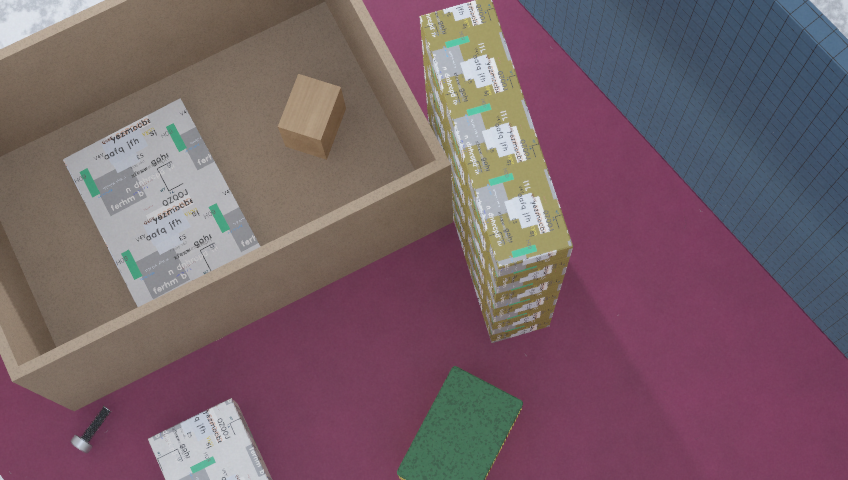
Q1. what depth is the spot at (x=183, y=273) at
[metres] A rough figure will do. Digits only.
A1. 1.2

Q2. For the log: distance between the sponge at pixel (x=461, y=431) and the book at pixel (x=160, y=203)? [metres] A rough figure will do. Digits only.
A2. 0.3

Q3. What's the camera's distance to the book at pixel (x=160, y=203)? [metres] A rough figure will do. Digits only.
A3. 1.2

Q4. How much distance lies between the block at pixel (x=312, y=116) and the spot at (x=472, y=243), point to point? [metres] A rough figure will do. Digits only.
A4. 0.2

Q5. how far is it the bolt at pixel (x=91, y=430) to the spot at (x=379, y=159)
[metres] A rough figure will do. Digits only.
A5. 0.4

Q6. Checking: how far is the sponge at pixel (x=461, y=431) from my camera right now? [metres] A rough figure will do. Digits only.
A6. 1.2

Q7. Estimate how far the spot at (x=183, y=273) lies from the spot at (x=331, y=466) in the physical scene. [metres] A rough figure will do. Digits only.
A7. 0.2

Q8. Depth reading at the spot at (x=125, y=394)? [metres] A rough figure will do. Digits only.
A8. 1.2

